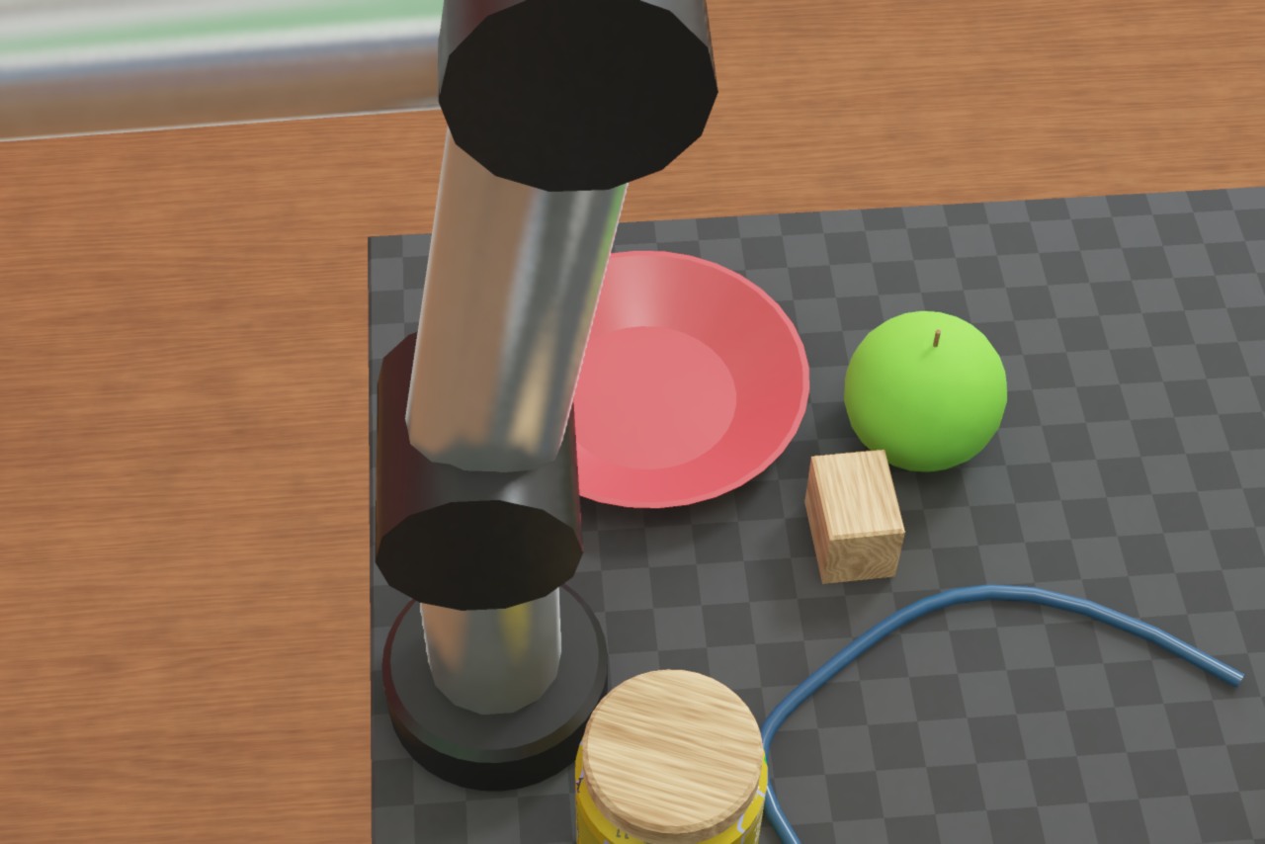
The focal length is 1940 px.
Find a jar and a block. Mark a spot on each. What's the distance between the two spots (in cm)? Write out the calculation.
Jar: pixel (670, 765), depth: about 71.9 cm
Block: pixel (854, 516), depth: about 87.0 cm
Gap across the image: about 12.1 cm
Depth gap = 87.0 - 71.9 = 15.1 cm
Distance = sqrt(gap across the image^2 + depth gap^2) = sqrt(12.1^2 + 15.1^2) = 19.3 cm
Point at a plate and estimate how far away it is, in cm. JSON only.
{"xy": [683, 382], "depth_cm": 95.9}
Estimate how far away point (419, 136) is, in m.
2.293
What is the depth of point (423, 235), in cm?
102.0
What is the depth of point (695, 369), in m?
0.965
